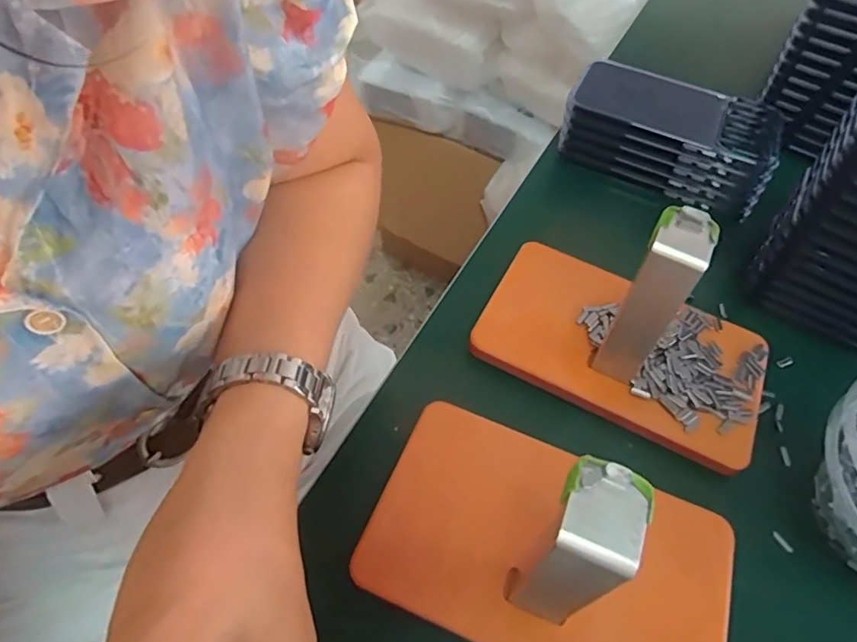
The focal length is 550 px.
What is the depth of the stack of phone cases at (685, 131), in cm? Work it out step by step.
Opposite edges: (565, 109), (776, 168)
Real size ≈ 18.3 cm
Apparent size = √((776 − 565)² + (168 − 109)²) = 219 px
Depth = focal length × real size / apparent size = 550 × 18.3 / 219 = 46.0 cm
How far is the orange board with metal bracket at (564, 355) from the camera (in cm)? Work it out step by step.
Opposite edges: (486, 302), (756, 431)
Real size ≈ 16.8 cm
Apparent size = √((756 − 486)² + (431 − 302)²) = 299 px
Depth = focal length × real size / apparent size = 550 × 16.8 / 299 = 30.9 cm
